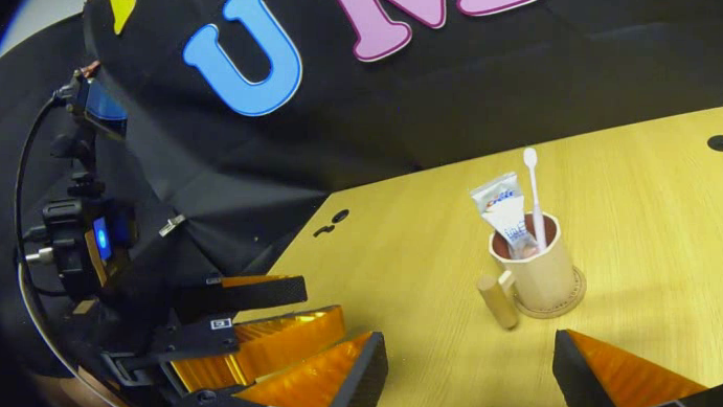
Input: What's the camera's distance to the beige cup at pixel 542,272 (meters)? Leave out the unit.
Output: 0.285
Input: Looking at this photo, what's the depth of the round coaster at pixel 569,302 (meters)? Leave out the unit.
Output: 0.305
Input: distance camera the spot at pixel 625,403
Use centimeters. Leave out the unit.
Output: 5.9
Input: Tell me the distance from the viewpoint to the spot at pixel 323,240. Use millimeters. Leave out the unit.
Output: 775
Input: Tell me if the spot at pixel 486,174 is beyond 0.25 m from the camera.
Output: yes
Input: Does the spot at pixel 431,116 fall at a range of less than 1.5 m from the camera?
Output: yes
